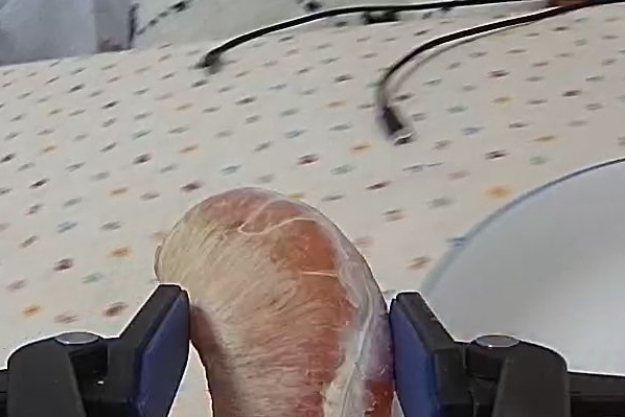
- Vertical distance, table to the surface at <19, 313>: 0.0in
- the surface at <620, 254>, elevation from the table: 0.8in
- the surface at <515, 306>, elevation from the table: 0.9in
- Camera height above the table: 7.5in
